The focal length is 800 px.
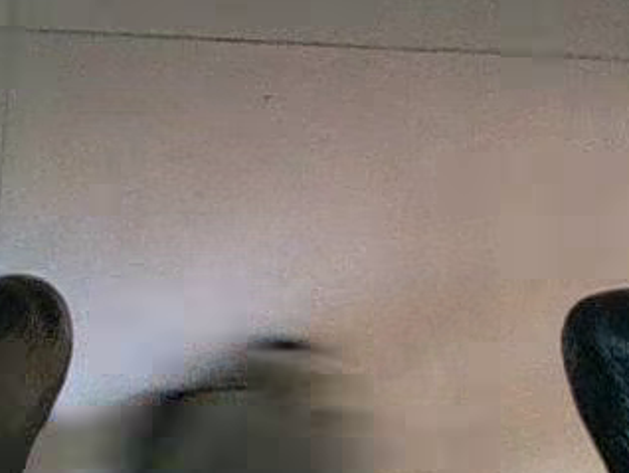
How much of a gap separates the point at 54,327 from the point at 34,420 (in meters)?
0.012

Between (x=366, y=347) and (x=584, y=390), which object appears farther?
(x=366, y=347)

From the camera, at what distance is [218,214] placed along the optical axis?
606mm

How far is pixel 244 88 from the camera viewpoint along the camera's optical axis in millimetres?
607

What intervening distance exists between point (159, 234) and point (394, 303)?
185 mm

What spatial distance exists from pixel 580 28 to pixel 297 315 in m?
0.294

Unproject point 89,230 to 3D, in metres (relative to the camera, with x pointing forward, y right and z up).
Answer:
(0.611, -0.174, 0.005)

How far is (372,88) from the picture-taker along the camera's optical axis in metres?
0.602

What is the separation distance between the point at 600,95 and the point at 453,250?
15.4 cm

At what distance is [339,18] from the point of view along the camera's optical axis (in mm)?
605

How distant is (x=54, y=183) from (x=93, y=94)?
76mm

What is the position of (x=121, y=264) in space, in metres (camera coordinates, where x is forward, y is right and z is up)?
(0.609, -0.149, -0.021)

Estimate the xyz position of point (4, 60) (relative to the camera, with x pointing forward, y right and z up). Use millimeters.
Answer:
(619, -246, 140)

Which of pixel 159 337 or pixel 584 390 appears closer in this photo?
pixel 584 390

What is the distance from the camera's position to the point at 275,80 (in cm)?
60.6

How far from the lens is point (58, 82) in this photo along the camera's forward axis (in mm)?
616

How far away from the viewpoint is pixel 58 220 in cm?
61.2

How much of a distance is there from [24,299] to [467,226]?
52.6 cm

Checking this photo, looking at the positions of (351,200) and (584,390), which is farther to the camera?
(351,200)

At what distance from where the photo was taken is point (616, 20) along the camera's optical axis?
0.601 metres

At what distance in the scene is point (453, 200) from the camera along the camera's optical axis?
59.7 centimetres
